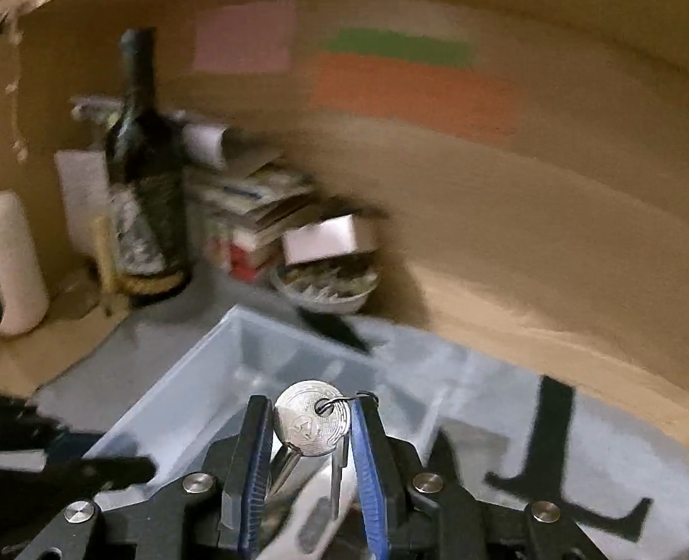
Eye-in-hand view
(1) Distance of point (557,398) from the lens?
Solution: 329 mm
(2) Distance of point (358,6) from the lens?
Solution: 320 mm
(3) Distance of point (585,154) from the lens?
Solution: 291 mm
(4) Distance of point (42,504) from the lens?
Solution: 103 mm
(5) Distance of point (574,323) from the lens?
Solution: 358 mm
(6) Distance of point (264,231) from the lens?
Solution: 373 mm
